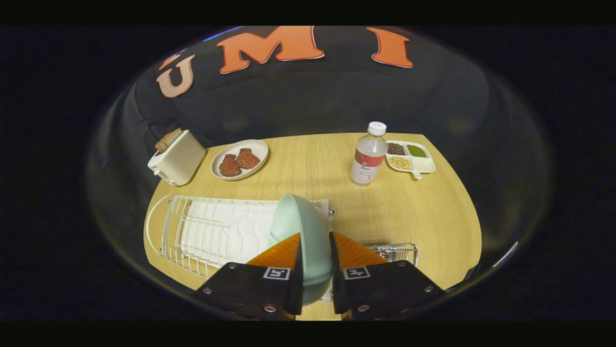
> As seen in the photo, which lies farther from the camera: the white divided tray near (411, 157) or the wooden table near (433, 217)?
The white divided tray
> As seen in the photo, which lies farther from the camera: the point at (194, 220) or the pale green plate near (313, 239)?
The point at (194, 220)
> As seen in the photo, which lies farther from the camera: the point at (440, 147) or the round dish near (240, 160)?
The point at (440, 147)
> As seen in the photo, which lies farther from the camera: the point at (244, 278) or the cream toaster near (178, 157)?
The cream toaster near (178, 157)
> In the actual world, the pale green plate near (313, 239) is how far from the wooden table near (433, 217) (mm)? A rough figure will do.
~377mm
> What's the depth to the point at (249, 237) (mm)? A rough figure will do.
~310mm
